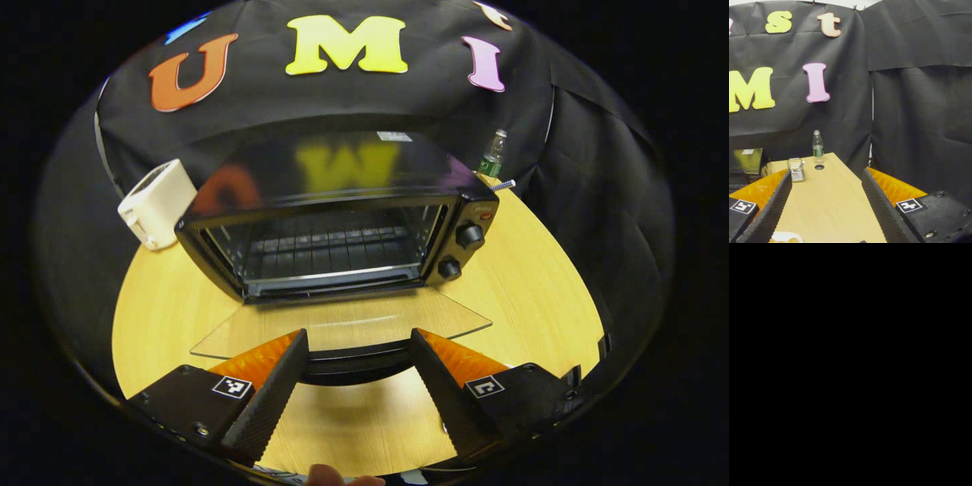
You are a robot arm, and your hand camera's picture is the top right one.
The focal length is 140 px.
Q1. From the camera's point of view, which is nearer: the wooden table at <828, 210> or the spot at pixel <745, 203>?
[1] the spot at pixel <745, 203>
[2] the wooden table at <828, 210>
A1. 1

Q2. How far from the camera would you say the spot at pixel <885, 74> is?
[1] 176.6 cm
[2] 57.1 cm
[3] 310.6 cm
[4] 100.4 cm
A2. 4

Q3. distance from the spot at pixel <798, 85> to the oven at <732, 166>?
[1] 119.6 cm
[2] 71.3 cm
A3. 2

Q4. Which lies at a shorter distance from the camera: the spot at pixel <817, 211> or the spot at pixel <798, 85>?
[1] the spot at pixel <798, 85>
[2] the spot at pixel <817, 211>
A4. 2

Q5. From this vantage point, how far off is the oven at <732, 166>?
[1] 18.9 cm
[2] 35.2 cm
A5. 2

